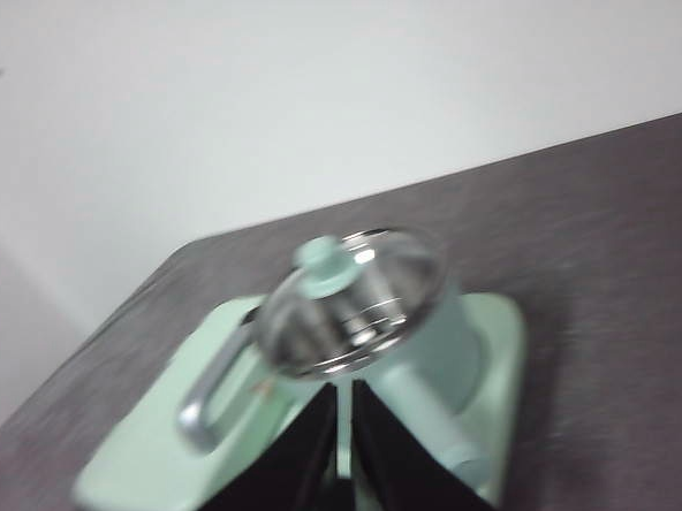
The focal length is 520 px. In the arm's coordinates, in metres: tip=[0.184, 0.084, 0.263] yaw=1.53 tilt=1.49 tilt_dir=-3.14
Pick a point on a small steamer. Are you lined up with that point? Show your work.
Small steamer: pixel (363, 305)
Going straight down, the gripper lands: below the image
Offset right in the image ~ -0.041 m
Offset up in the image ~ 0.253 m
Image right, in the arm's axes = (cos(yaw), sin(yaw)) = (cos(1.53), sin(1.53)) = (0.041, 0.999)
Image up, in the arm's axes = (-sin(yaw), cos(yaw)) = (-0.999, 0.041)
Move = offset right * image right + offset up * image up = -0.041 * (0.041, 0.999) + 0.253 * (-0.999, 0.041) = (-0.254, -0.031) m
Goal = tip + move = (0.184, 0.084) + (-0.254, -0.031) = (-0.070, 0.053) m
Distance to move = sqrt((-0.254)**2 + (-0.031)**2) = 0.256 m
Lined up (within 0.02 m)? 0.256 >= 0.02, so no
